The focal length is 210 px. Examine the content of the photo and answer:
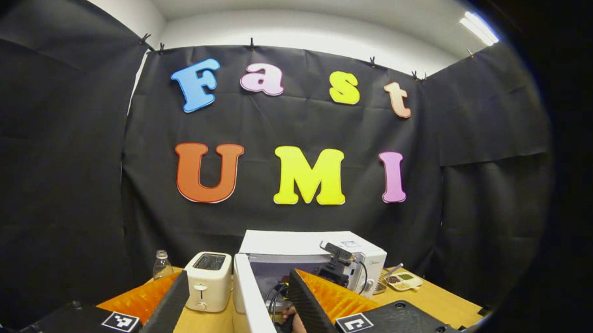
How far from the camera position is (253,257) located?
443mm

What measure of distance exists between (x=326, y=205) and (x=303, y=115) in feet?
1.56

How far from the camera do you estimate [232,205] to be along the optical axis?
0.80 metres

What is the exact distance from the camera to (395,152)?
3.316 ft

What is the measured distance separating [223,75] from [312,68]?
0.47m

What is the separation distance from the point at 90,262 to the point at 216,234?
0.57 m

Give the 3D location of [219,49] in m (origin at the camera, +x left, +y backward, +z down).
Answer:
(0.371, -0.929, -0.754)

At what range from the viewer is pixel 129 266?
1.994 feet

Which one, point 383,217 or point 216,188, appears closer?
point 216,188

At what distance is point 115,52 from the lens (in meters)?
0.55

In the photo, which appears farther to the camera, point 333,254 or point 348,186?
point 348,186

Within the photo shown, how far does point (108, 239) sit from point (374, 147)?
131.1cm

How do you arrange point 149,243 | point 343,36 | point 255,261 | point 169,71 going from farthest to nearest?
point 343,36 → point 169,71 → point 149,243 → point 255,261

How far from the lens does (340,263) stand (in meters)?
0.45

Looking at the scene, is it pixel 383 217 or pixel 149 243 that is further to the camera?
pixel 383 217

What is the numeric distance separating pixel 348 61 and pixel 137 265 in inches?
65.79

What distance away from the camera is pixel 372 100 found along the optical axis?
1.07 metres

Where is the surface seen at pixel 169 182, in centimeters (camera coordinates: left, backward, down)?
(51.8, -74.3, 7.2)

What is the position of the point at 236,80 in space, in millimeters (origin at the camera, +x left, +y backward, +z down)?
(270, -922, -490)

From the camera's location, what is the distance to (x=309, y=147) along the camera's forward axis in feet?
3.09

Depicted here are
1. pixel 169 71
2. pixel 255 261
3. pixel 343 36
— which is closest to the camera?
pixel 255 261

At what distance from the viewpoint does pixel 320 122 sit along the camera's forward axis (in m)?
0.97

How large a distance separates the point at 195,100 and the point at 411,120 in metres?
1.16
